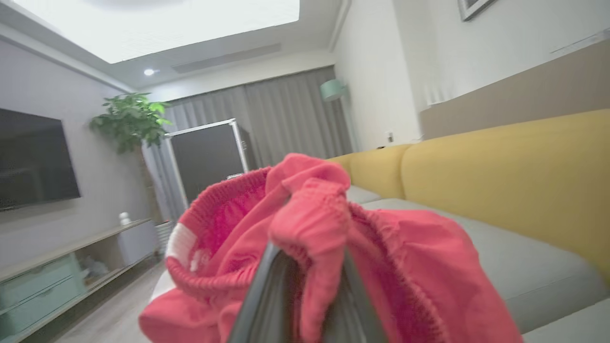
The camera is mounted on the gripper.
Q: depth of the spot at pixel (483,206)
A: From the lens, the spot at pixel (483,206) is about 0.9 metres away.
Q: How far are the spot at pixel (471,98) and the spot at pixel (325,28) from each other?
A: The distance of the spot at pixel (471,98) from the spot at pixel (325,28) is about 2.4 metres.
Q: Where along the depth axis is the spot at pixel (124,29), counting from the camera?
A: Along the camera's viewing axis, the spot at pixel (124,29) is 2.2 metres out.
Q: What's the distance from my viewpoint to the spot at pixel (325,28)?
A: Looking through the camera, the spot at pixel (325,28) is about 3.0 metres away.
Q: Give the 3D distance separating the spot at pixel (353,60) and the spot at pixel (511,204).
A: From the spot at pixel (353,60) to the spot at pixel (511,204) it is 2.5 metres.
